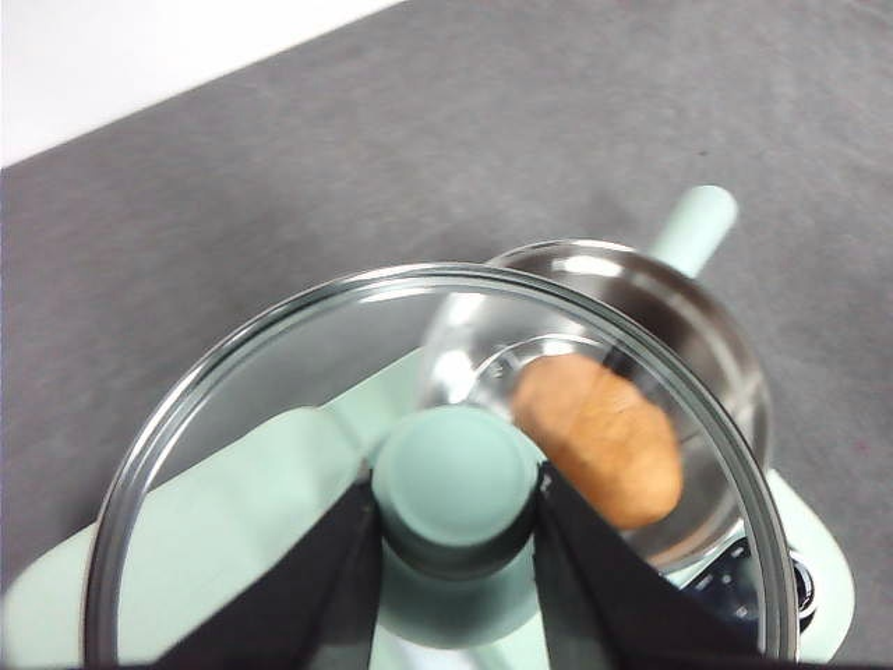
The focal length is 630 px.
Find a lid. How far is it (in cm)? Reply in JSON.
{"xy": [433, 383], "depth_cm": 19.4}
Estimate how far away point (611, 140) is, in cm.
53.0
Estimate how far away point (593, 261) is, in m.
0.31
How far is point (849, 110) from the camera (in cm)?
56.4
